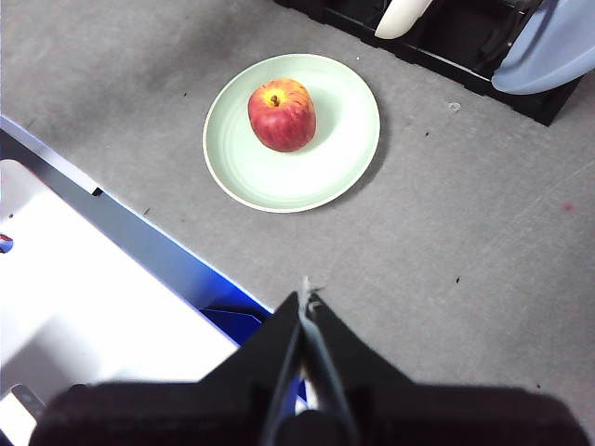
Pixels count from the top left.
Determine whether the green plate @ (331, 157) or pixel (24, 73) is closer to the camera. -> the green plate @ (331, 157)
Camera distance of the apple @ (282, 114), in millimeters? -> 420 millimeters
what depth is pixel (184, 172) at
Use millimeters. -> 494 millimeters
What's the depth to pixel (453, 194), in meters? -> 0.44 meters
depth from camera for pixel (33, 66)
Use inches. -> 23 inches
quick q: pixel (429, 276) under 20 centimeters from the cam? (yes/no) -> no
